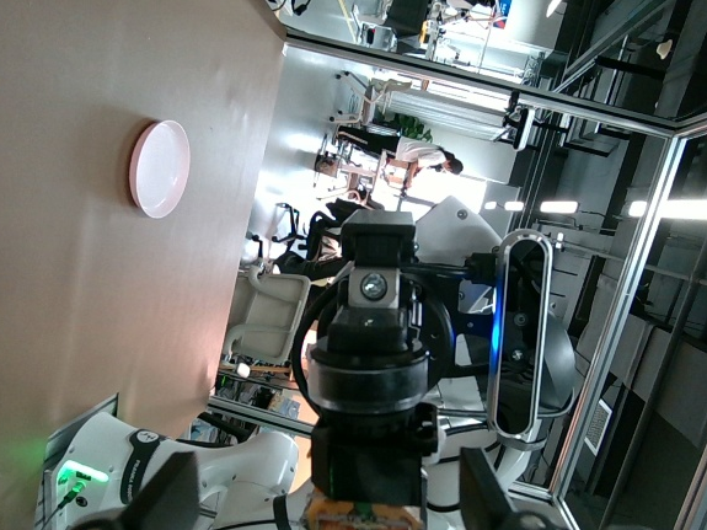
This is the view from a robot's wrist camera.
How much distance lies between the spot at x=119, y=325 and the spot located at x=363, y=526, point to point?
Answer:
31.4 in
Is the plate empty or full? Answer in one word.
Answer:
Empty
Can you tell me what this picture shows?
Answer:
A sideways view from a robot's wrist shows a pale pink plate on a plain tabletop, with robot arm parts in front and a workspace with chairs and a person in the background.
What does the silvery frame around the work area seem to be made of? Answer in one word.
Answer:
Metal
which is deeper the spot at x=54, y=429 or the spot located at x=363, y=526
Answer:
The spot at x=54, y=429
